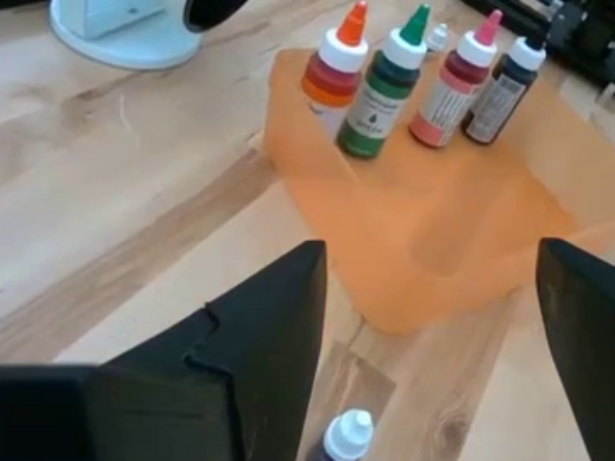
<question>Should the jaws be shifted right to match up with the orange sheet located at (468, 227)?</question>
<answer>yes</answer>
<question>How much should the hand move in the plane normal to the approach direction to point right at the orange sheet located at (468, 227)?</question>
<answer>Move 4.9 centimeters to the right and 12.3 centimeters down.</answer>
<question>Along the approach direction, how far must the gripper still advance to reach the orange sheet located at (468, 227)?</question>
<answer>Something like 27.2 centimeters.</answer>
